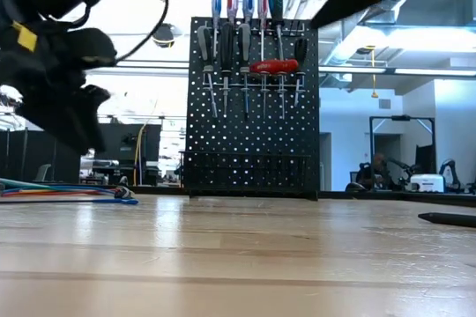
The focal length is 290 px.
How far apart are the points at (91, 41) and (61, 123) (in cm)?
9.6
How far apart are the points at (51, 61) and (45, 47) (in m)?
0.015
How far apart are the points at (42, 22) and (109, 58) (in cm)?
8.8
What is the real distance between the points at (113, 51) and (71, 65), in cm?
5.0
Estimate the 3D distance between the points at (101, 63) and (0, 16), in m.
0.107
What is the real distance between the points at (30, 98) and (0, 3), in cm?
11.7
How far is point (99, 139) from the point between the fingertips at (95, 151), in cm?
2.3
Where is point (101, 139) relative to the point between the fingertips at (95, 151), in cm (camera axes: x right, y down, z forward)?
0.0, -1.5, 1.7
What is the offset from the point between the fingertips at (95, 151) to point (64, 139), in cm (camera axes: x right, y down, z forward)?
-2.1, -1.2, -2.9
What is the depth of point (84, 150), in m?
0.326
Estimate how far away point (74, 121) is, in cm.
31.5
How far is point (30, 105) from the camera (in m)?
0.292
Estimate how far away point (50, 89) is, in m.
0.290
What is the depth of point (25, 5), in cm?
32.4
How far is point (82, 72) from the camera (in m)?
0.361
